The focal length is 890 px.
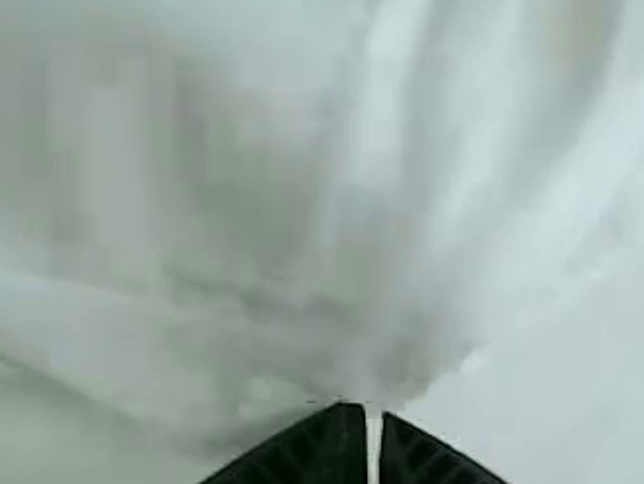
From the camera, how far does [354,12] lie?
0.138 m

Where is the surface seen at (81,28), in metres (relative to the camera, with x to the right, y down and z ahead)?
(-0.035, -0.032, 0.141)

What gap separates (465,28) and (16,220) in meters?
0.074

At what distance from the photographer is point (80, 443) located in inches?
5.66

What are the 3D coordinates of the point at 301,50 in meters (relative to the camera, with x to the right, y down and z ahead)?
(-0.003, -0.029, 0.139)

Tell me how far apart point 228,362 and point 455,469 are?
44mm

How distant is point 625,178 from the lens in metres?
0.136

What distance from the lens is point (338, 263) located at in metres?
0.139

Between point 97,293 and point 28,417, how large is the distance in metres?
0.023

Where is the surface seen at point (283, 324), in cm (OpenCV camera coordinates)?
(-0.6, 1.3, 14.0)

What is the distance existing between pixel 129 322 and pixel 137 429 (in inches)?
0.67

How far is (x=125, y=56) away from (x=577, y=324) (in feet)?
0.265

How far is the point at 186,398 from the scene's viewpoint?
14.3 cm

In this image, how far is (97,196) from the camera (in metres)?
0.142

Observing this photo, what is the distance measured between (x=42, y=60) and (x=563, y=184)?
0.081m

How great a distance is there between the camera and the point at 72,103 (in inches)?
5.57

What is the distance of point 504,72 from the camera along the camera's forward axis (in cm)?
13.7

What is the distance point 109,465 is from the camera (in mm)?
144
